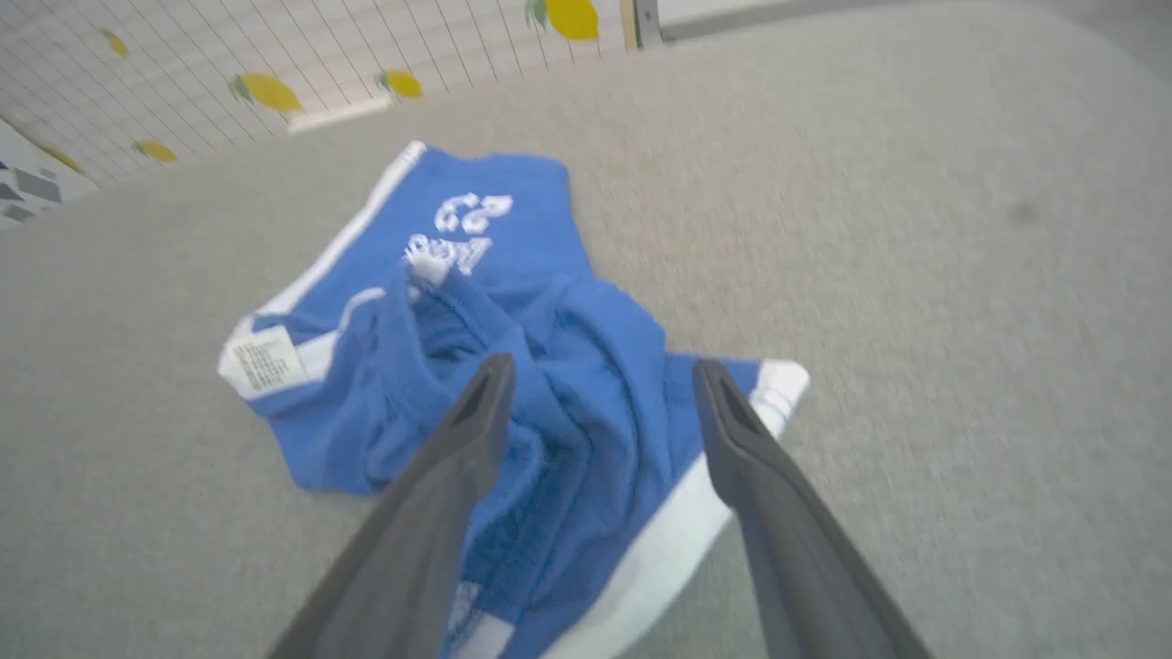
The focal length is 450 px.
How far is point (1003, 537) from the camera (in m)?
0.144
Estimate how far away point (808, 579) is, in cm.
6.0
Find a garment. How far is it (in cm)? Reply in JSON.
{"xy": [450, 280], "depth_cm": 18.5}
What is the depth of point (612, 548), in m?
0.138
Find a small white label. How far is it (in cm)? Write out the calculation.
Pixel: (266, 367)
Edge pixels: (224, 374), (295, 352)
Apparent span = √((295 - 224)² + (374 - 352)²) = 74 px
Physical span ≈ 3.4 cm
Distance from the camera = focal length × physical span / apparent span = 450 × 3.4 / 74 = 20.7 cm
